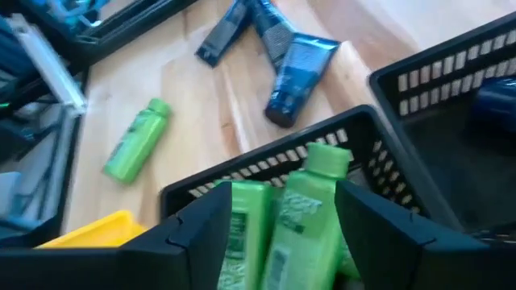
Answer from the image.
What distance is the bright green bottle at (131, 152) from the robot's fingertips?
(A) 100 millimeters (B) 215 millimeters (C) 46 millimeters
B
The cap at (326, 162) right of the gripper?
(A) Yes (B) No
A
How far in front of the tool tip does the cap at (326, 162) sit along the gripper's pointing direction, ignoring sideways offset?
(A) 133 millimeters (B) 51 millimeters (C) 32 millimeters (D) 83 millimeters
C
